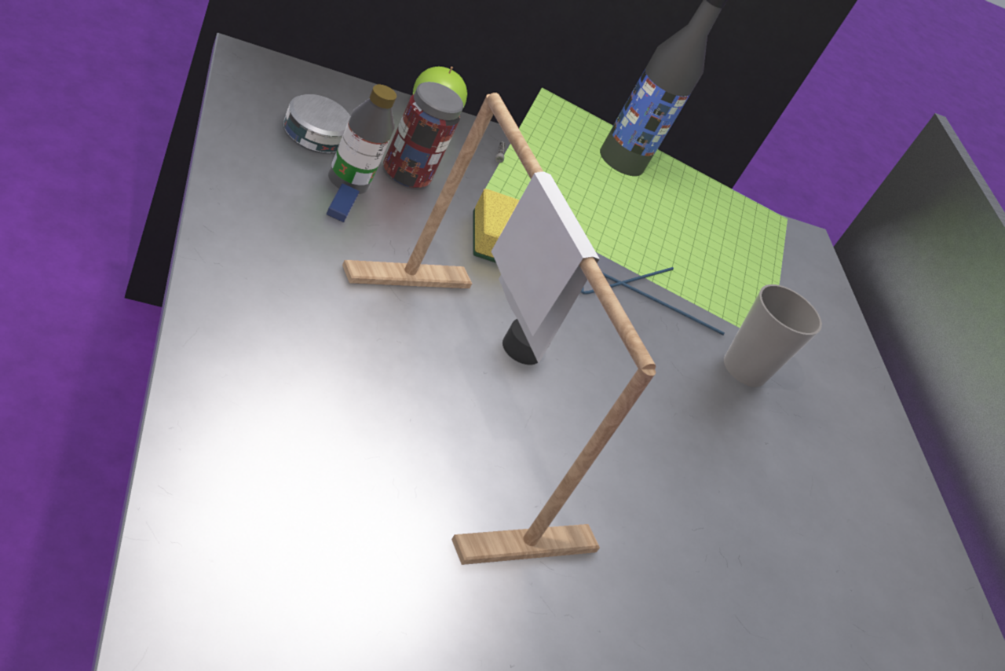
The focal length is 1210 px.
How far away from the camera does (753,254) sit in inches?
71.57

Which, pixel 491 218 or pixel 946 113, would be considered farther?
pixel 946 113

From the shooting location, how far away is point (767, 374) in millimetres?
1551

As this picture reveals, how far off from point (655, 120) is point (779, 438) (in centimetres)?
52.6

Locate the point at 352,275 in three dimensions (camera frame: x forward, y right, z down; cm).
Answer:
(138.3, -17.2, -6.9)

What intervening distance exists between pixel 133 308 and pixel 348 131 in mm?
1091

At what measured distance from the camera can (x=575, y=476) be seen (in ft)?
3.704

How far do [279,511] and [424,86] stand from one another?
63.3cm

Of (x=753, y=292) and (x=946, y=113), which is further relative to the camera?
(x=946, y=113)

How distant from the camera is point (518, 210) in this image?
3.976 ft

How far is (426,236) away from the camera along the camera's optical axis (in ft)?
4.558

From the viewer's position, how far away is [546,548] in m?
1.202

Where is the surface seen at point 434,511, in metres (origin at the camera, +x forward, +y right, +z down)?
(1.194, -0.067, 0.173)

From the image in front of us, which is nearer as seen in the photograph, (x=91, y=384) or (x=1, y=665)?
(x=1, y=665)

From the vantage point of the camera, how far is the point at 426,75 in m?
1.682

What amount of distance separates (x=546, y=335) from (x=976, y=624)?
644 mm

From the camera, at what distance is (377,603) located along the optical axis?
108.8 centimetres
